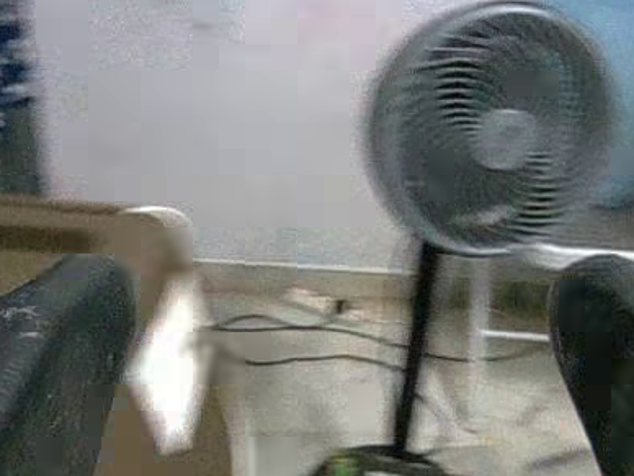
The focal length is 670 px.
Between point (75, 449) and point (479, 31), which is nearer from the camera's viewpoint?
point (75, 449)

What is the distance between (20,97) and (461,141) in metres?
0.79

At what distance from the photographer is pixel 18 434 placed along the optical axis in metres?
0.06

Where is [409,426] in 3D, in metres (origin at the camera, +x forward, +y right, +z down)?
(0.956, 0.132, 0.271)

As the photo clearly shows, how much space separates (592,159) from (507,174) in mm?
92

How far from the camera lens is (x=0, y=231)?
0.37 m

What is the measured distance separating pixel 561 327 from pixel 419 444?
1167mm

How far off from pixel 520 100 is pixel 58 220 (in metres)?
0.47

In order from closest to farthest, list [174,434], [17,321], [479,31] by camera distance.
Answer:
[17,321] → [174,434] → [479,31]

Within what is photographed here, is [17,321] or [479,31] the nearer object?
[17,321]

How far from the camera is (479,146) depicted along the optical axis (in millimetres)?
673

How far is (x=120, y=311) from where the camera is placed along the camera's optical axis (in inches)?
3.69

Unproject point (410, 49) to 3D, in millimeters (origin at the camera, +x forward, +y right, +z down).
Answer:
(642, 89, -179)

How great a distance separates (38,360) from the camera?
0.07 m

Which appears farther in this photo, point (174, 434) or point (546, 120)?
point (546, 120)

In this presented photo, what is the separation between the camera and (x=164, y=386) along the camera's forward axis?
33.5 centimetres

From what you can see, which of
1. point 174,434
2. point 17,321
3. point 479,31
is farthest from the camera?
point 479,31

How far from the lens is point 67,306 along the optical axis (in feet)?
0.24

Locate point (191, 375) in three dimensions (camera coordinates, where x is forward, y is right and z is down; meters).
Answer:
(0.382, -0.072, 0.080)

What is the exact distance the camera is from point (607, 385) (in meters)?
0.09

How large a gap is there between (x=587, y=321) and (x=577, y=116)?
2.131ft

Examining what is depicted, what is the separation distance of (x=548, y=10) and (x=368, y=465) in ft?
2.06

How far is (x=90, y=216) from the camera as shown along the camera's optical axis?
15.03 inches
